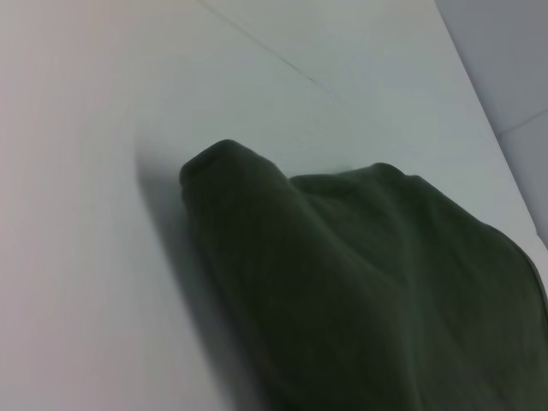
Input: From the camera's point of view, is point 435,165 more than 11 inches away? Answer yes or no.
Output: Yes.
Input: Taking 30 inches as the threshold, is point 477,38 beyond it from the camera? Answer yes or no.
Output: Yes.
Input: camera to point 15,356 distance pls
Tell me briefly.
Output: The depth of point 15,356 is 5.8 inches.
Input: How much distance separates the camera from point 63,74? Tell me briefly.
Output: The camera is separated from point 63,74 by 8.2 inches.
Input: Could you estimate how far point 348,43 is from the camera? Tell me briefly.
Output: Seen from the camera, point 348,43 lies at a depth of 20.4 inches.
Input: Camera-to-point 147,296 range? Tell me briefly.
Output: Along the camera's viewing axis, point 147,296 is 7.5 inches out.
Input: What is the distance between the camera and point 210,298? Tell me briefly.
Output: From the viewpoint of this photo, point 210,298 is 8.4 inches away.
